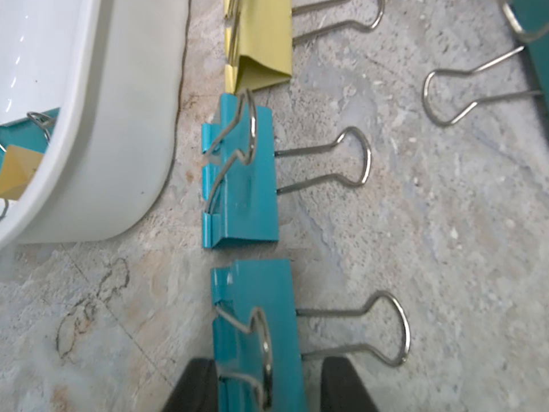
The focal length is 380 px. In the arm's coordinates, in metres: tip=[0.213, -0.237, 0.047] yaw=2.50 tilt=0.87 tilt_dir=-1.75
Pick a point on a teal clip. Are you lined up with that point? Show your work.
Teal clip: at (253, 301)
Where the gripper would land if lowered vertically: (307, 358)
Offset right in the picture ≈ -0.015 m
Offset up in the picture ≈ 0.015 m
Picture right, in the arm's axes = (cos(yaw), sin(yaw)) = (cos(2.50), sin(2.50)) = (-0.801, 0.598)
Picture up, in the arm's axes = (-sin(yaw), cos(yaw)) = (-0.598, -0.801)
Move = offset right · picture right + offset up · picture up = -0.015 · (-0.801, 0.598) + 0.015 · (-0.598, -0.801) = (0.003, -0.021) m
New position = tip + move = (0.213, -0.237) + (0.003, -0.021) = (0.216, -0.258) m
Length of the move = √(0.003² + (-0.021)²) = 0.021 m
Lined up (within 0.02 m)? 0.021 ≥ 0.02, so no
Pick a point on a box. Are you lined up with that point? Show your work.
Box: at (135, 48)
Where the gripper would land if lowered vertically: (307, 358)
Offset right in the picture ≈ -0.057 m
Offset up in the picture ≈ 0.102 m
Picture right, in the arm's axes = (cos(yaw), sin(yaw)) = (cos(2.50), sin(2.50)) = (-0.801, 0.598)
Picture up, in the arm's axes = (-sin(yaw), cos(yaw)) = (-0.598, -0.801)
Move = offset right · picture right + offset up · picture up = -0.057 · (-0.801, 0.598) + 0.102 · (-0.598, -0.801) = (-0.015, -0.116) m
New position = tip + move = (0.213, -0.237) + (-0.015, -0.116) = (0.198, -0.353) m
Length of the move = √((-0.015)² + (-0.116)²) = 0.117 m
Lined up (within 0.02 m)? 0.117 ≥ 0.02, so no
